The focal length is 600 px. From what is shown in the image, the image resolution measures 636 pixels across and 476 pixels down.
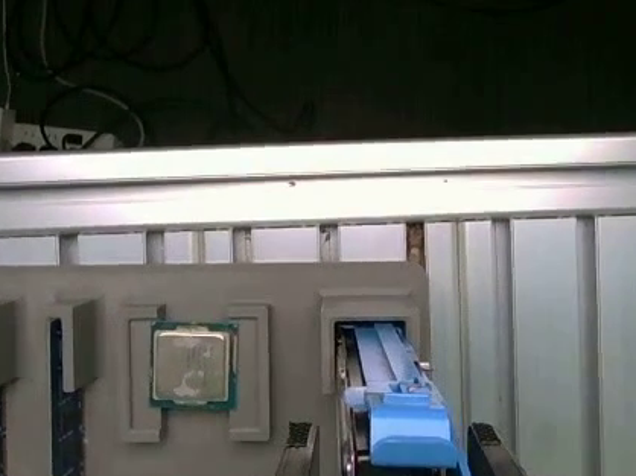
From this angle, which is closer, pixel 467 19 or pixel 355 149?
pixel 355 149

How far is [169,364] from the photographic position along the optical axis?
26.4 cm

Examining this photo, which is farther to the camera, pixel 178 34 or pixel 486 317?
pixel 178 34

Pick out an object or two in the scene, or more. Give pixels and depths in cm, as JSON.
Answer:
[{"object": "processor", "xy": [192, 367], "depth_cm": 26.3}, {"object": "grey tray", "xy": [288, 300], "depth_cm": 27.2}]

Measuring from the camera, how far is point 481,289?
0.905 feet

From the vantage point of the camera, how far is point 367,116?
1.087 metres

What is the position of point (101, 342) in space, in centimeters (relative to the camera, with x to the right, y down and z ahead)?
(-9.5, 4.6, 27.3)

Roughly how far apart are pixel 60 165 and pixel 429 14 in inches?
36.70

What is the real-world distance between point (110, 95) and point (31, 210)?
89.8 cm

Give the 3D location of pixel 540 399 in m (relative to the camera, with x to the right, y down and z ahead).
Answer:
(0.104, 0.076, 0.277)

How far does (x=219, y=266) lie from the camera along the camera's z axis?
10.80 inches

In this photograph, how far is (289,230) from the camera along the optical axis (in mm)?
279

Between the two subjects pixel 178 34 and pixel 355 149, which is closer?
pixel 355 149

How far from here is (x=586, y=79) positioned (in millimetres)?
1068

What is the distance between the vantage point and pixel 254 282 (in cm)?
27.3

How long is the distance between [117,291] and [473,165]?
17.0 cm

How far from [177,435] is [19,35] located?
3.530 ft

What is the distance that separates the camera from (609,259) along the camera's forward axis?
27.2cm
